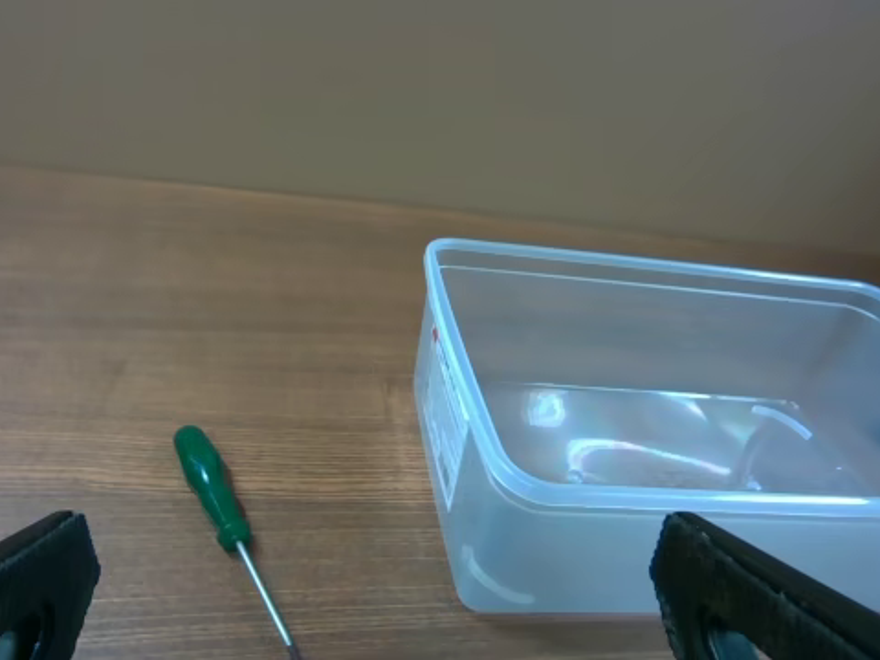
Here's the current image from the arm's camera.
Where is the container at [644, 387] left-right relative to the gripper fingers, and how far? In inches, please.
7.0 inches to the right
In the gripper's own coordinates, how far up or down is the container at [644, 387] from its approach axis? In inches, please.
5.5 inches down
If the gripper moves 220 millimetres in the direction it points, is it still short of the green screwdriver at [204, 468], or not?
no
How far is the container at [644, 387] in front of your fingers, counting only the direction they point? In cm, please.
27.5 centimetres
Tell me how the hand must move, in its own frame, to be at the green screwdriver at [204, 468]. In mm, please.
85 millimetres to the left; 113 millimetres down; 158 millimetres forward
